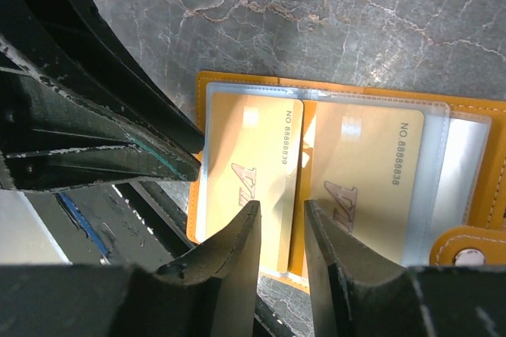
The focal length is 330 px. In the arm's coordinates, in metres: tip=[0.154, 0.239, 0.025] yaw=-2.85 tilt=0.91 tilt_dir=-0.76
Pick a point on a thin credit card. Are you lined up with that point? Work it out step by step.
Thin credit card: at (252, 144)
Going straight down, the gripper lands at: (291, 203)
Gap right in the picture ≈ -0.022 m
Gap up in the picture ≈ 0.027 m
Picture right, in the arm's axes = (cos(yaw), sin(yaw)) = (cos(-2.85), sin(-2.85)) = (-0.958, -0.287)
Picture up, in the arm's axes = (-sin(yaw), cos(yaw)) = (0.287, -0.958)
Move = gap right × picture right + gap up × picture up = -0.022 × (-0.958, -0.287) + 0.027 × (0.287, -0.958) = (0.029, -0.020) m
Goal = tip + move = (0.154, 0.239) + (0.029, -0.020) = (0.183, 0.219) m
Distance to move = √(0.029² + (-0.020)²) = 0.035 m
Lined up (within 0.02 m)? 0.035 ≥ 0.02, so no
